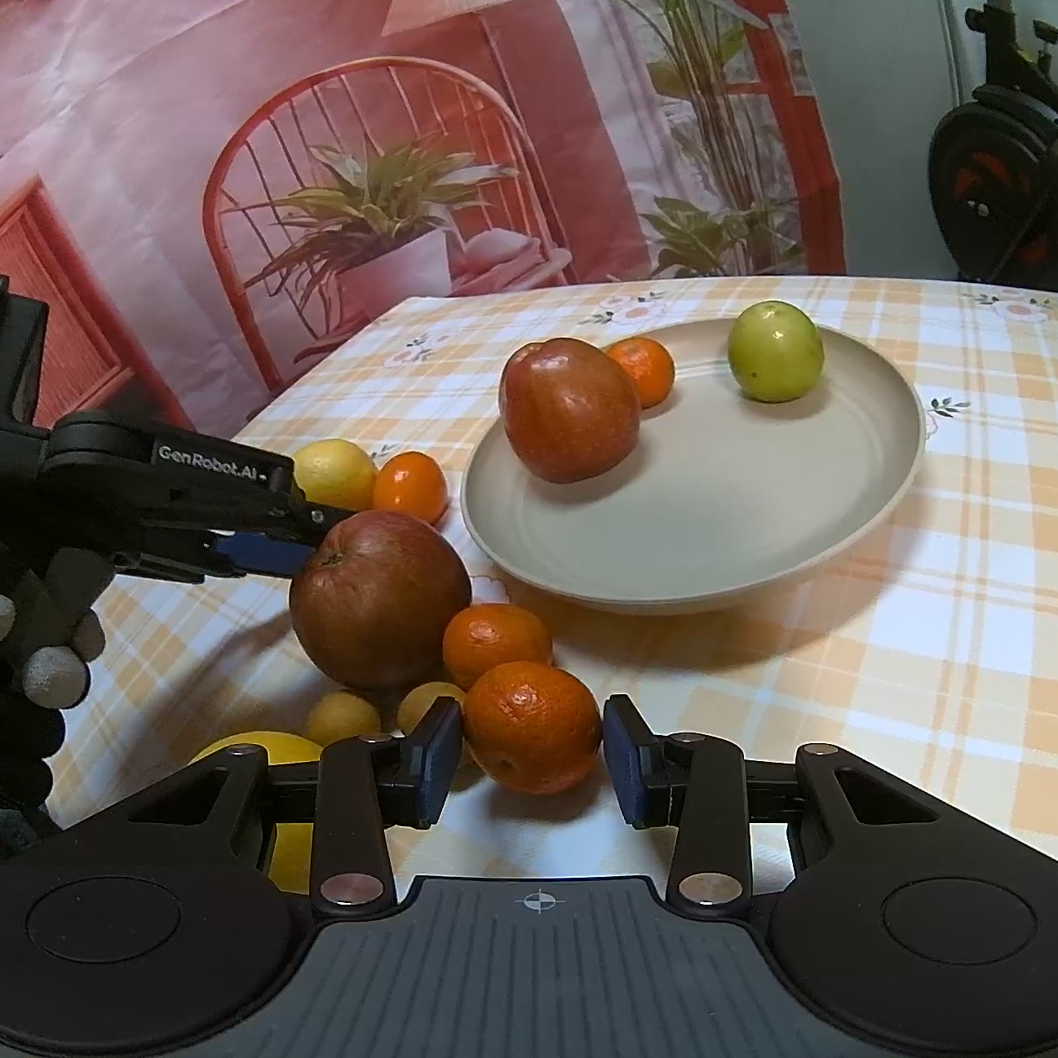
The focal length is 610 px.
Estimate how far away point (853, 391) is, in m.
0.241
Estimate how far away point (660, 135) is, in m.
0.665
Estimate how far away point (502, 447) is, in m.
0.288
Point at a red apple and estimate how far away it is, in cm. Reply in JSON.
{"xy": [372, 603], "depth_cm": 19.5}
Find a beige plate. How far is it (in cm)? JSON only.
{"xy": [734, 496], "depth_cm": 23.2}
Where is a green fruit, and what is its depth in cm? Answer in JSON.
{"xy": [775, 345], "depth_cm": 23.9}
